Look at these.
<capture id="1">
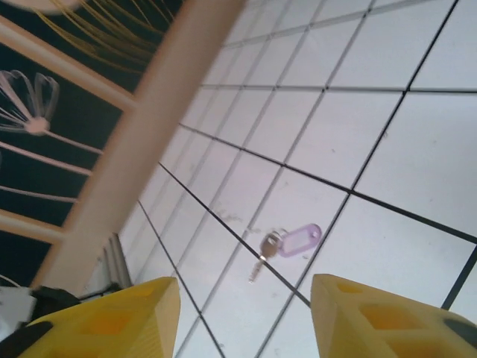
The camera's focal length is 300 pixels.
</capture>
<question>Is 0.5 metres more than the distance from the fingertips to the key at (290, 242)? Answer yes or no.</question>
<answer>Yes.</answer>
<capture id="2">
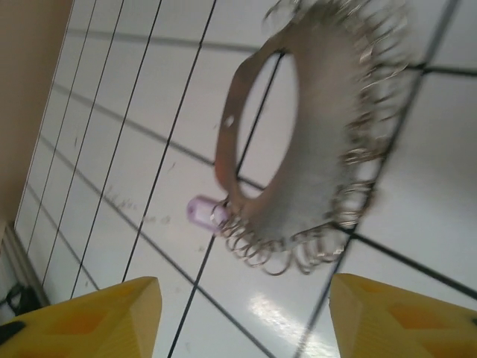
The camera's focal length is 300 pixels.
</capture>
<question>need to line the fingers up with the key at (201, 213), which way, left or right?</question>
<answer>Left.</answer>
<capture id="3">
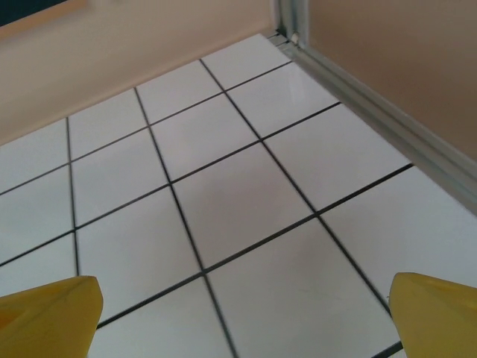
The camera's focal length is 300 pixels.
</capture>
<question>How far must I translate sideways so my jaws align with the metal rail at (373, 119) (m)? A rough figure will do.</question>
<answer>Right 0.13 metres.</answer>
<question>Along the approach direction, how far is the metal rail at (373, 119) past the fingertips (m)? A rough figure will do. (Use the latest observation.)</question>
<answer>0.22 metres.</answer>
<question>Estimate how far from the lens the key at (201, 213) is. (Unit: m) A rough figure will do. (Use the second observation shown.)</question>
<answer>0.26 metres.</answer>
